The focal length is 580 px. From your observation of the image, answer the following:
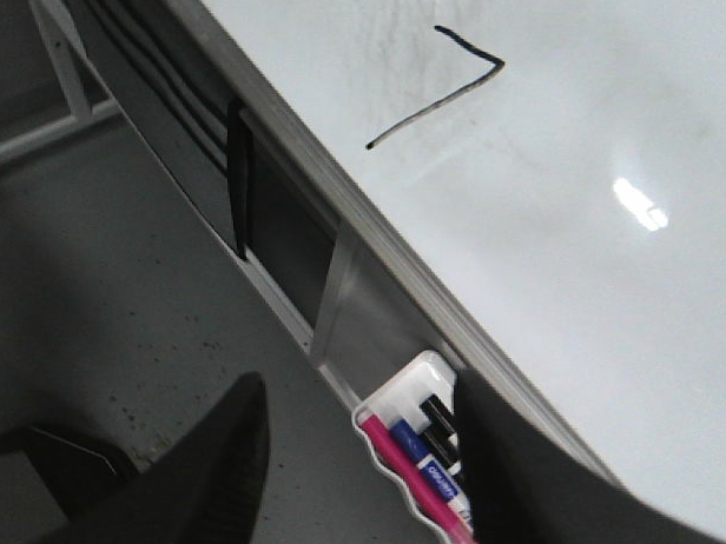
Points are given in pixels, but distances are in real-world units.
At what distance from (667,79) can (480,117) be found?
0.267 ft

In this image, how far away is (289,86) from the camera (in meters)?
0.337

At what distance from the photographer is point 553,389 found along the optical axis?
28.1 centimetres

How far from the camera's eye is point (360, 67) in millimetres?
312

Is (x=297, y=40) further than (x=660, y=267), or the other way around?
(x=297, y=40)

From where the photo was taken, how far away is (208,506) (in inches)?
2.91

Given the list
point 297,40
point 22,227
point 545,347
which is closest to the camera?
point 545,347

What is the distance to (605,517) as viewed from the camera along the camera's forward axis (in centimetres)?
6.5

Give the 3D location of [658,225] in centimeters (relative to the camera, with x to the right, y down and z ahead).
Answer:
(12.7, -2.0, 24.8)

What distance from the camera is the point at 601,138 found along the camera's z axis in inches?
10.04

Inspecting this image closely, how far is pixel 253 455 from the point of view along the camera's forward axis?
0.096 m

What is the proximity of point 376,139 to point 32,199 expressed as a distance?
3.759ft

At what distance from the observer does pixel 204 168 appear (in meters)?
0.621

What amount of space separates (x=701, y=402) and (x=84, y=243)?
118.9 cm

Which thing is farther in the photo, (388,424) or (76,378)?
(76,378)

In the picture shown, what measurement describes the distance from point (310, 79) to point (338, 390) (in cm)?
44.5

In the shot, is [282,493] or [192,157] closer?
[192,157]

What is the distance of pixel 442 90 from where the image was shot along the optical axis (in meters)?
0.290

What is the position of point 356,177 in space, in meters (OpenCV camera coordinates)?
(-0.004, -0.053, 0.322)

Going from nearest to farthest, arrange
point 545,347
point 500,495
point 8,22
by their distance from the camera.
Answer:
point 500,495 → point 545,347 → point 8,22

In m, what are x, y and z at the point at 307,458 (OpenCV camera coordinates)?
(-0.101, 0.338, 1.059)

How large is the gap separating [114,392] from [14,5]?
0.691 m

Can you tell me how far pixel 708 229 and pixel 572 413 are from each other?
10.3cm
